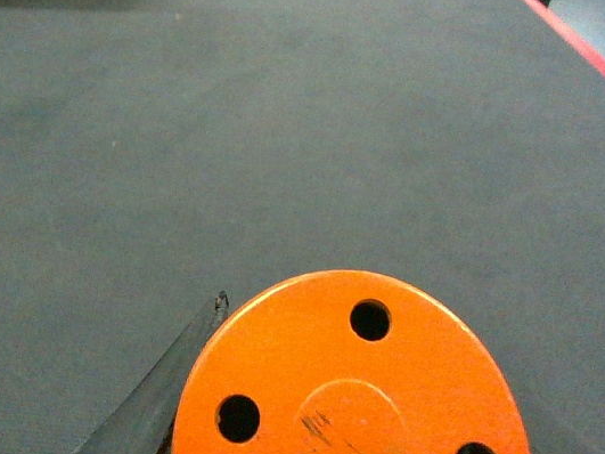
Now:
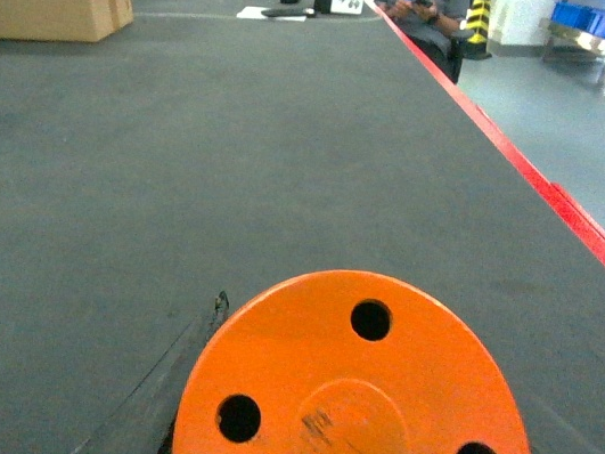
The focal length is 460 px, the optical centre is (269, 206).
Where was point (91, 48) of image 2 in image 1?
[134, 0]
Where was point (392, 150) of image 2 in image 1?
[549, 168]
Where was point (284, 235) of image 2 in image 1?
hidden
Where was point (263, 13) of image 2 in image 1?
out of view
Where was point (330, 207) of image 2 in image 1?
[493, 275]
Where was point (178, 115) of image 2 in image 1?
[252, 105]
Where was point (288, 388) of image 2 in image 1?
moved
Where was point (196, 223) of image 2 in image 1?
hidden
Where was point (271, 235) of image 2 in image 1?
hidden
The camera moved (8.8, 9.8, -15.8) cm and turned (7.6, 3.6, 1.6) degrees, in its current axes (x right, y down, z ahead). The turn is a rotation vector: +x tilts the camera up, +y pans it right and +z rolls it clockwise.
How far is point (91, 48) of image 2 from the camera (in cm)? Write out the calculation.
Same point in image 1: (134, 0)
Lens distortion: small
With the camera's turn undone = (134, 0) rotated by (-7.6, -3.6, -1.6) degrees = (105, 70)
Disparity in y = 70 − 48 = 22 px
Pixels from centre = 70 − 206 = -136 px
Depth = (focal length × move down − pixels from centre × move ahead) / disparity = (460 × 9.8 − (-136) × (-15.8)) / 22 = (4508 − 2148.8) / 22 = 2359.2 / 22 = 107.2 cm
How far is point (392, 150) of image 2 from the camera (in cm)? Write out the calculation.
Same point in image 1: (549, 168)
Lens distortion: small
With the camera's turn undone = (549, 168) rotated by (-7.6, -3.6, -1.6) degrees = (510, 222)
Disparity in x = 510 − 392 = 118 px
Pixels from centre = 510 − 269 = 241 px
Depth = (focal length × move right − pixels from centre × move ahead) / disparity = (460 × 8.8 − 241 × (-15.8)) / 118 = (4048 − (-3807.8)) / 118 = 7855.8 / 118 = 66.6 cm
